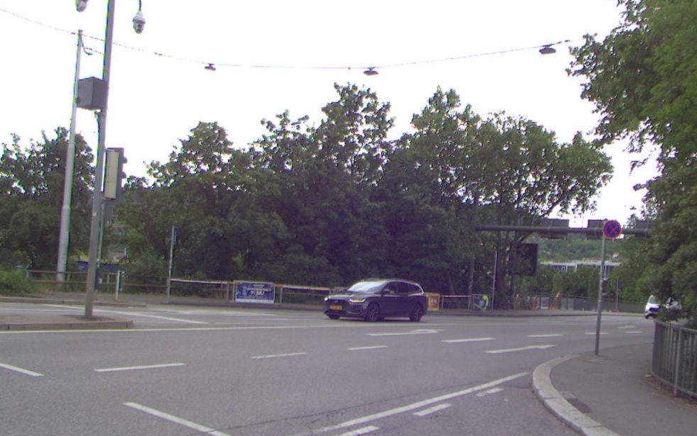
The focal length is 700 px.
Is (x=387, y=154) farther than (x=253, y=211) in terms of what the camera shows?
Yes

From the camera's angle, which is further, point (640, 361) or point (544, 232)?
point (544, 232)

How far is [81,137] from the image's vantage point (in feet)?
116

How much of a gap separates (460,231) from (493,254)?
26.0 ft

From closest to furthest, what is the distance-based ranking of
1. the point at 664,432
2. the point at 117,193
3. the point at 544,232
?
the point at 664,432 → the point at 117,193 → the point at 544,232

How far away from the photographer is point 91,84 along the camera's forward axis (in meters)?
13.1

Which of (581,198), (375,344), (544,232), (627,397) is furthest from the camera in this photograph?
(581,198)

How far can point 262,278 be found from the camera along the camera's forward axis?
37.9 m

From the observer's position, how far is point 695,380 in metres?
9.41

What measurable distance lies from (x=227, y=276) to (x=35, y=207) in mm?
9641

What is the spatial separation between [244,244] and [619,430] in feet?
99.0

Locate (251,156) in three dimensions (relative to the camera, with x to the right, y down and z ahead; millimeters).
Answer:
(-5064, -3055, 37328)

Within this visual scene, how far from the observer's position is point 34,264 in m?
35.0

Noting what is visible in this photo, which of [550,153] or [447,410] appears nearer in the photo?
[447,410]

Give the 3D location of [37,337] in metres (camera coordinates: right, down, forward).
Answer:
(-4.74, 1.76, 10.80)

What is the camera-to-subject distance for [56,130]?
3451 cm

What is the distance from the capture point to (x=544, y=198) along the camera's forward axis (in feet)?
166

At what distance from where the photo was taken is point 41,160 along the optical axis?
33947 millimetres

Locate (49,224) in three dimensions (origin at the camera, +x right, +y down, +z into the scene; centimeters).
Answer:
(-1352, 32, 3242)

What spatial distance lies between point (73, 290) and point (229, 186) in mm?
8438

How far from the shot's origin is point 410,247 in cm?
4483

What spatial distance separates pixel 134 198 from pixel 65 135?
4661mm

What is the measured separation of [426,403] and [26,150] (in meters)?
31.0
